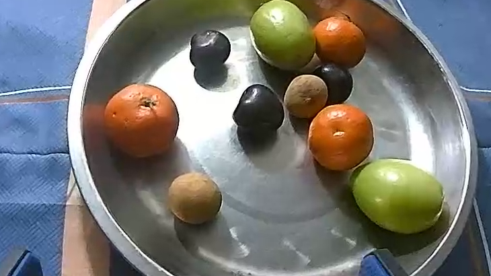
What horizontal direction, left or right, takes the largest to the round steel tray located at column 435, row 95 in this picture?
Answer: Right
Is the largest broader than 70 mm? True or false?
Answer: False
